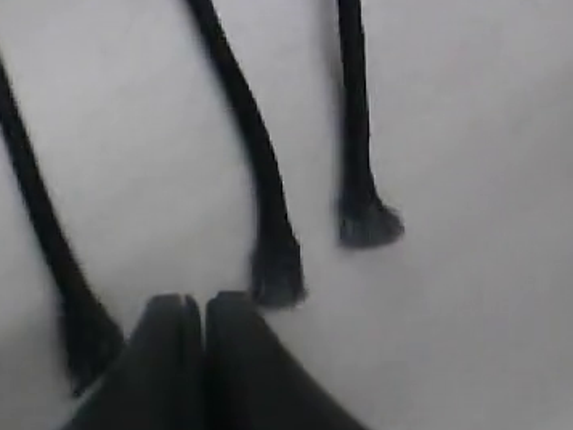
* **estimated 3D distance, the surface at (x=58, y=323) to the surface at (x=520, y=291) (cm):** 14.8
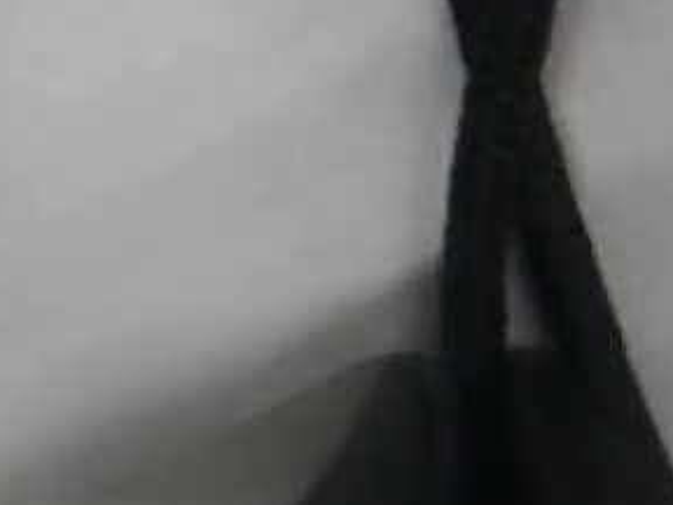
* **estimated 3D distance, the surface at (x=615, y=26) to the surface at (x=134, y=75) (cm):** 4.9
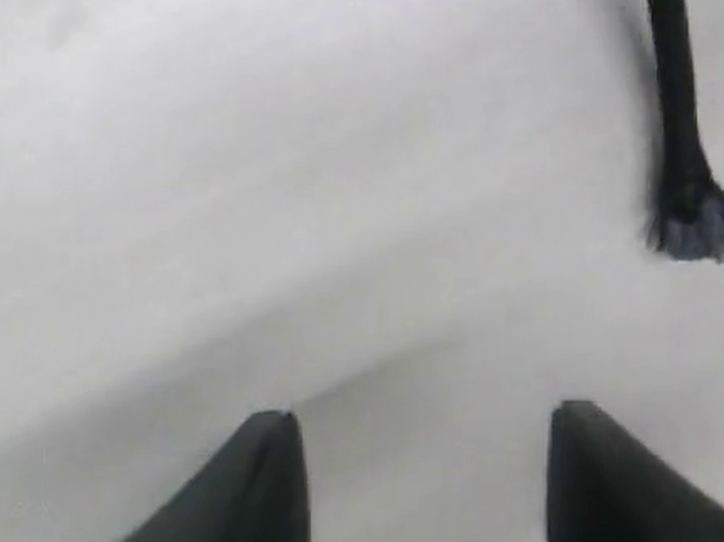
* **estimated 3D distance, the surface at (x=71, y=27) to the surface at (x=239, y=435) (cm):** 9.6
